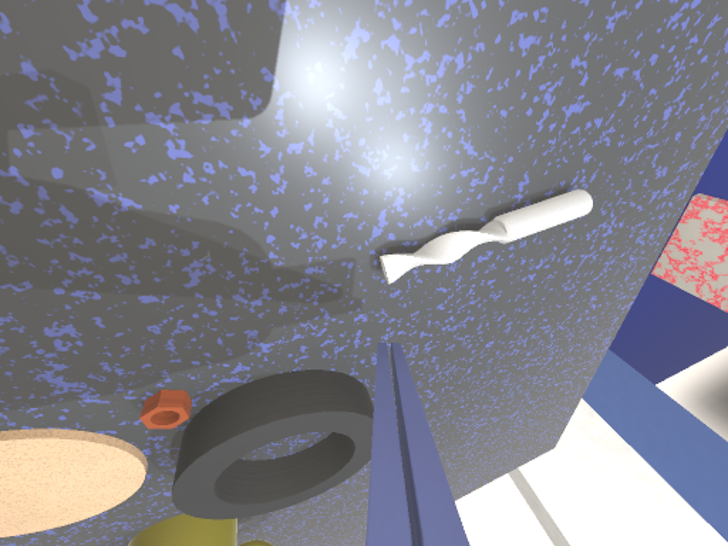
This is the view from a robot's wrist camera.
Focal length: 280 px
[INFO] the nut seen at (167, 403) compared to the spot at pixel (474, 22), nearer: The spot at pixel (474, 22).
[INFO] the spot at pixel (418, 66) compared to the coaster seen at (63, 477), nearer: The spot at pixel (418, 66).
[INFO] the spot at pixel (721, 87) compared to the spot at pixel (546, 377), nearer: The spot at pixel (721, 87).
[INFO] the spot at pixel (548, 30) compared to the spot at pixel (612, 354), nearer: The spot at pixel (548, 30).
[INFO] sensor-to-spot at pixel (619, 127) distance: 12.0 centimetres.
